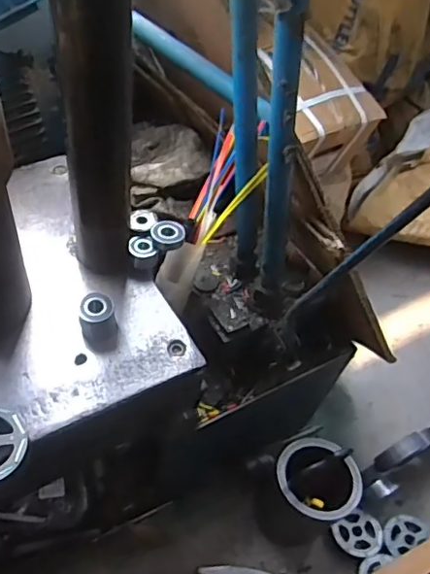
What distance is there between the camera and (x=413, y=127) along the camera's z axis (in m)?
1.396

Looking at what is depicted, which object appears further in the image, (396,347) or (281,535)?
(396,347)

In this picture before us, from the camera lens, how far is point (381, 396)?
1.116 metres

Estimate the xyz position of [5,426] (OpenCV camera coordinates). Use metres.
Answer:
(-0.198, 0.133, 0.471)

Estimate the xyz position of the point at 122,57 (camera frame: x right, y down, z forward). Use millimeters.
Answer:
(-81, -186, 460)

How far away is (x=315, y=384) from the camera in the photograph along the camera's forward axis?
3.258ft

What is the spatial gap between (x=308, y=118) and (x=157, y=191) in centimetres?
36.4

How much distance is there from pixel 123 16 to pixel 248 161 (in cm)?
25.0

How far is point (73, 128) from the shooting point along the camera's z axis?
19.54 inches

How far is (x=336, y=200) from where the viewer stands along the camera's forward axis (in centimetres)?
121.6

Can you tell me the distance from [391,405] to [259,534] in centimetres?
37.8

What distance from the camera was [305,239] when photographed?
2.511 feet

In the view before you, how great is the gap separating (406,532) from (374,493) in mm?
77

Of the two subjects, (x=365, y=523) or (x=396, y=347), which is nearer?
(x=365, y=523)

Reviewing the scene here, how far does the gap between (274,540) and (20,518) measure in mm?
425

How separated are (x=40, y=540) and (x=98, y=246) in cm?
50.5

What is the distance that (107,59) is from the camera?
0.448 meters

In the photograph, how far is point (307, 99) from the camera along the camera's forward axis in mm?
1073

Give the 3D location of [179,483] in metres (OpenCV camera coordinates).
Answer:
(-0.069, 0.361, 0.956)

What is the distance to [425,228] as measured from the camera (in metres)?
1.295
